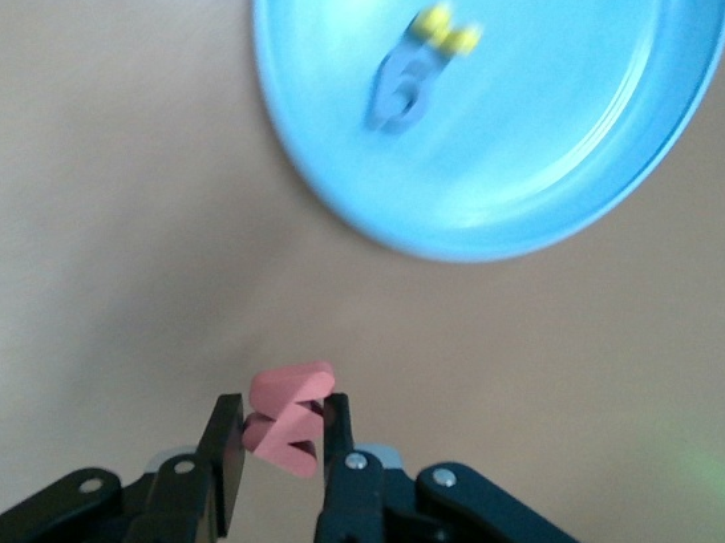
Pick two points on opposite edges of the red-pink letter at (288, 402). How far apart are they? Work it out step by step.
Actual size: about 3.0 cm
Opposite edges: (275, 465), (297, 365)
Apparent size = sqrt((297 - 275)^2 + (465 - 365)^2) = 102 px
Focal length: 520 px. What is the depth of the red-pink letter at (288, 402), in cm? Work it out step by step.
Depth = focal length * actual size / apparent size = 520 * 3.0 / 102 = 15.3 cm
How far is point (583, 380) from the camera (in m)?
0.295
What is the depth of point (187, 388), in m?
0.251
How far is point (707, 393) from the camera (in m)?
0.316
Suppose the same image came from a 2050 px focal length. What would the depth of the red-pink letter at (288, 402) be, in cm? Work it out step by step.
Depth = focal length * actual size / apparent size = 2050 * 3.0 / 102 = 60.3 cm
